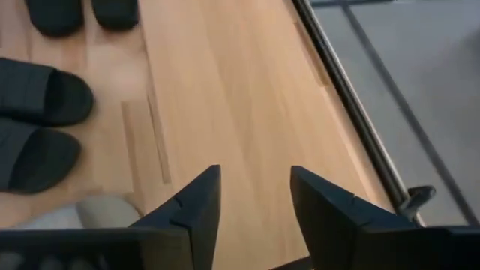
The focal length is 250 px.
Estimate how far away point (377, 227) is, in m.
0.057
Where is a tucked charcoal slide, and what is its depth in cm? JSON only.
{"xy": [55, 14], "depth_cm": 43.1}
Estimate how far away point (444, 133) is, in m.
1.936
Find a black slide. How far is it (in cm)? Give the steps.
Pixel: (46, 94)
Edges: (38, 124), (49, 67)
Apparent span = sqrt((49 - 38)^2 + (124 - 67)^2) = 58 px
True span: about 8.7 cm
Distance = focal length * true span / apparent span = 250 * 8.7 / 58 = 37.5 cm
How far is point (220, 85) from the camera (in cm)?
46.2
